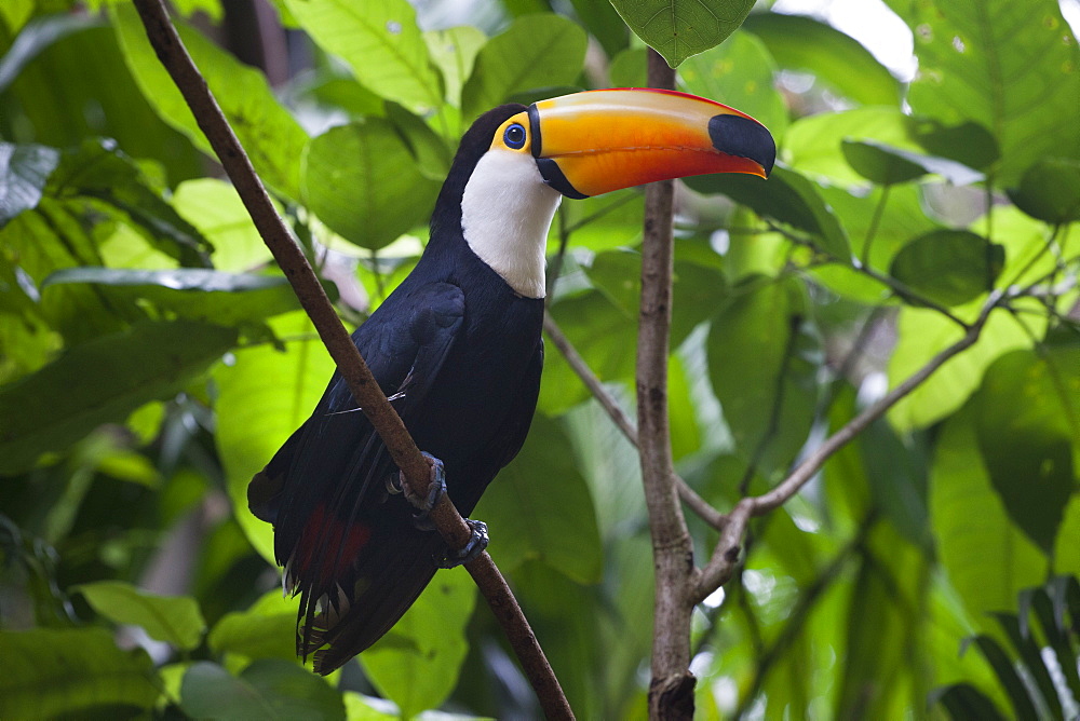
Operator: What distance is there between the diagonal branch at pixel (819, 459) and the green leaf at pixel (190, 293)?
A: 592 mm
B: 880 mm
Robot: A
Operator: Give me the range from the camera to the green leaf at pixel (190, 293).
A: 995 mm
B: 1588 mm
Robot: A
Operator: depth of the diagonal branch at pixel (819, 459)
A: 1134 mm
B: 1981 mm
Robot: A
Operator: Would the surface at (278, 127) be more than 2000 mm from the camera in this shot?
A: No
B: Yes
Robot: A
